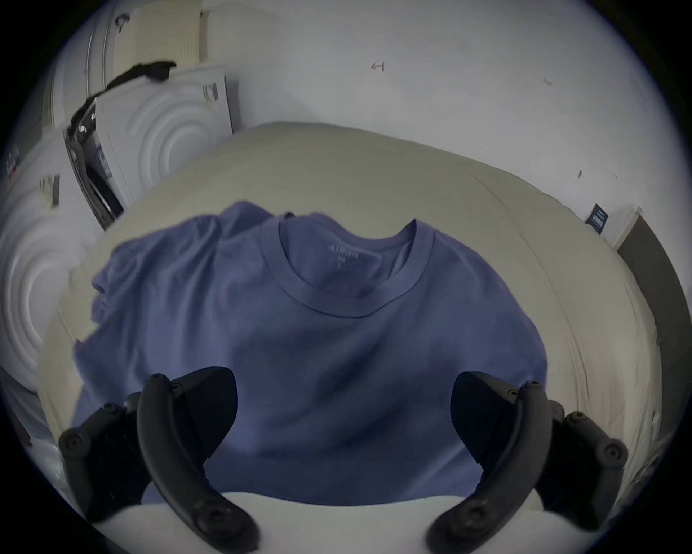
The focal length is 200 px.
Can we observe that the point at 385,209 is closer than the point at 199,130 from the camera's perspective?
Yes

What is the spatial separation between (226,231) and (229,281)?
6.8 centimetres

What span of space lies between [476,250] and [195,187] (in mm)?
460

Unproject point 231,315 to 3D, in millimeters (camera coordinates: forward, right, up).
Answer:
(137, -87, -28)

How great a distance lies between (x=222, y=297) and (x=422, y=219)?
0.780 feet

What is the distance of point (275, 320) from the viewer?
0.452 feet

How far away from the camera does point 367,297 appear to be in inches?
6.17

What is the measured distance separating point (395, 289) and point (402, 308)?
18 millimetres

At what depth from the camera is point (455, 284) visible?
170 millimetres

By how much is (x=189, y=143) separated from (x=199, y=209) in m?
0.544

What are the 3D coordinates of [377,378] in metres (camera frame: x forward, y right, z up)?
(0.121, 0.020, -0.065)

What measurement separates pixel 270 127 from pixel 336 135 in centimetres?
27.7

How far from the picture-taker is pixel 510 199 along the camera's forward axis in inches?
14.07

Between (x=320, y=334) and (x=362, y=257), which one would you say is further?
(x=362, y=257)

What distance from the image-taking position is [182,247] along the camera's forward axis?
0.565 feet

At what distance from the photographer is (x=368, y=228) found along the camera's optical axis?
0.734ft

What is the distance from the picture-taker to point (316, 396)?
0.373 feet

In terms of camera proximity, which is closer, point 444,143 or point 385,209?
point 385,209

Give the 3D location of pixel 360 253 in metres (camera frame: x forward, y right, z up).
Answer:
(0.180, 0.012, 0.021)

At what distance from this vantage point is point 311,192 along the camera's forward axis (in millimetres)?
267

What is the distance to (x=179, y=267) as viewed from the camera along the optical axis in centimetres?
15.2

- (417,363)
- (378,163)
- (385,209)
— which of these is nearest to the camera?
(417,363)

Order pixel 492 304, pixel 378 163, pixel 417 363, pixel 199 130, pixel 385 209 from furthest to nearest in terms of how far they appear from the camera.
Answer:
pixel 199 130 → pixel 378 163 → pixel 385 209 → pixel 492 304 → pixel 417 363
